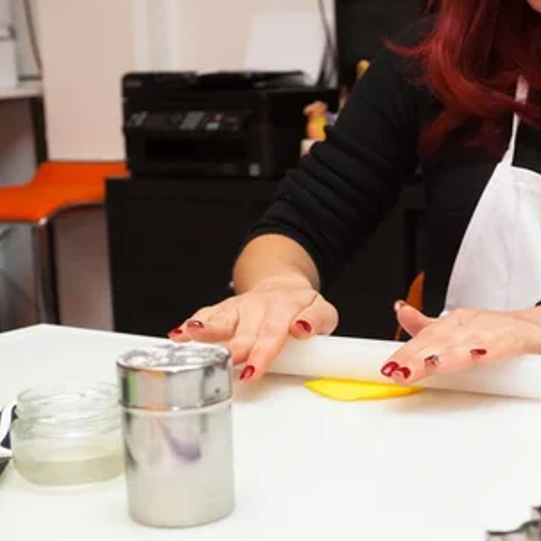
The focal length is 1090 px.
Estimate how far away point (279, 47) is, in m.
3.119
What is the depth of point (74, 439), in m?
0.723
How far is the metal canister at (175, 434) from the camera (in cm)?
62.6
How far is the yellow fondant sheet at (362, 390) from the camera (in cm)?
91.7
